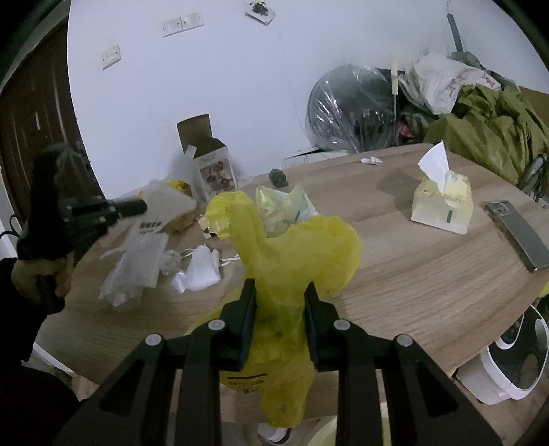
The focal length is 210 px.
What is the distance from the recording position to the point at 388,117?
623 millimetres

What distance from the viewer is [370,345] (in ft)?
0.205

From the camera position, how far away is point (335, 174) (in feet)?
1.645

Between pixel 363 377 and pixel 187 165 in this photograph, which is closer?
pixel 363 377

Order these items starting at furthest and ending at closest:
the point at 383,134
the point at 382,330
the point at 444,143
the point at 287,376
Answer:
1. the point at 383,134
2. the point at 444,143
3. the point at 382,330
4. the point at 287,376

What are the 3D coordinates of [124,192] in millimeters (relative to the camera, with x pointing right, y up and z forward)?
(-671, 155, 726)

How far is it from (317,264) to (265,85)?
2.750 feet

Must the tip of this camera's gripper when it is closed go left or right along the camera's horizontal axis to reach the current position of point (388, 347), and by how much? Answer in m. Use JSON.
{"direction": "right", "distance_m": 0.044}

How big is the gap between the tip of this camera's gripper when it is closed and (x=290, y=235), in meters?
0.033

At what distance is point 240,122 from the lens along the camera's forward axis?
2.515 ft

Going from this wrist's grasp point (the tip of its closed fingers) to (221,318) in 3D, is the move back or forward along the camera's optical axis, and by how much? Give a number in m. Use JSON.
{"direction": "back", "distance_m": 0.043}

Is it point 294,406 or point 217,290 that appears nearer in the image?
point 294,406

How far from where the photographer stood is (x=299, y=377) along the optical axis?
0.106m

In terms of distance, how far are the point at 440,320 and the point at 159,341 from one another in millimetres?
227

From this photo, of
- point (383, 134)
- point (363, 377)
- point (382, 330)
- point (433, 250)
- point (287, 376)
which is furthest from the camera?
point (383, 134)

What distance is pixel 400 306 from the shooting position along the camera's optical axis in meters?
0.178

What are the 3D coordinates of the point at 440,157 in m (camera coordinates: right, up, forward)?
(0.251, 0.109, 0.239)

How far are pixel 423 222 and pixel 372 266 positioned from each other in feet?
0.394

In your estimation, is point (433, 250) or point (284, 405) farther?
point (433, 250)

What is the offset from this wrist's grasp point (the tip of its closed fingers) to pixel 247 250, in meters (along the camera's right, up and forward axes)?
(-0.020, 0.022, 0.001)

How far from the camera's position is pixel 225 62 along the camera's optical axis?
616 mm

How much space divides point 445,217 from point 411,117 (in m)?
0.717

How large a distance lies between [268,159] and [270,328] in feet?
2.774

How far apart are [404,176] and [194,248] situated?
18.37 inches

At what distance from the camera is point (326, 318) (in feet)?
0.283

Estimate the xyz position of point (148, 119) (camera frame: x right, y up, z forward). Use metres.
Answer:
(-0.508, 0.429, 0.628)

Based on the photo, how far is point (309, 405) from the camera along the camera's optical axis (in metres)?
0.126
